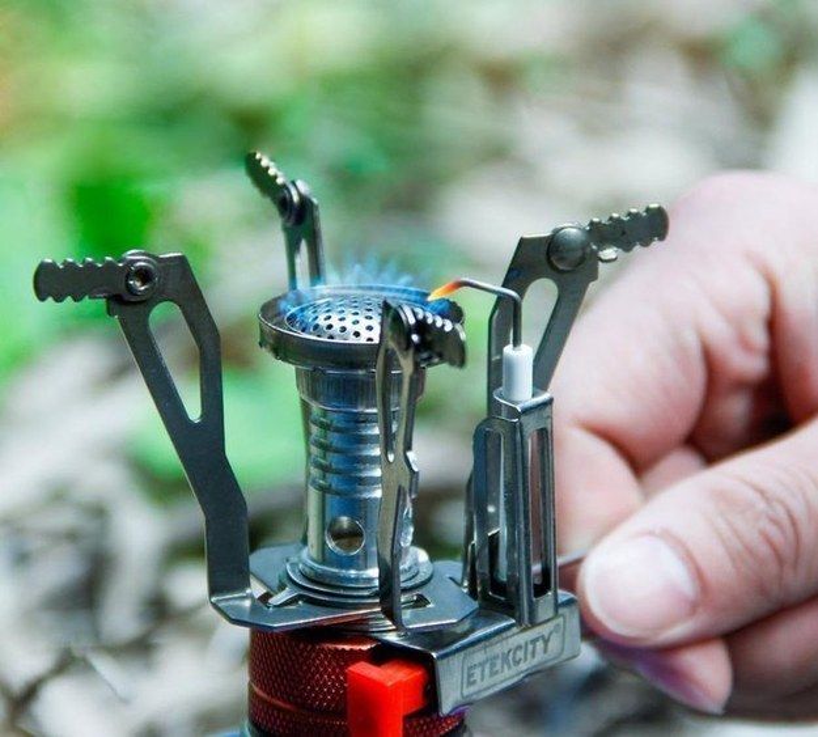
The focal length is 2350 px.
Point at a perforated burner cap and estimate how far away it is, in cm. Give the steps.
Location: (338, 323)
Edge pixels: (262, 337), (456, 305)
Apparent size = sqrt((456 - 262)**2 + (337 - 305)**2) = 197 px
Physical size ~ 2.9 cm
Distance = focal length * physical size / apparent size = 2350 * 2.9 / 197 = 34.6 cm
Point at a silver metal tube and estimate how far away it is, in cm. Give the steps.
Location: (343, 481)
Edge pixels: (335, 373), (354, 585)
Apparent size = sqrt((354 - 335)**2 + (585 - 373)**2) = 213 px
Physical size ~ 3.1 cm
Distance = focal length * physical size / apparent size = 2350 * 3.1 / 213 = 34.2 cm
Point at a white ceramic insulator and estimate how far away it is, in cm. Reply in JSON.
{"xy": [517, 372], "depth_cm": 33.9}
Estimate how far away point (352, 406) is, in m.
0.343
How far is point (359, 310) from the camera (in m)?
0.350
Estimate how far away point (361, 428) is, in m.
0.344
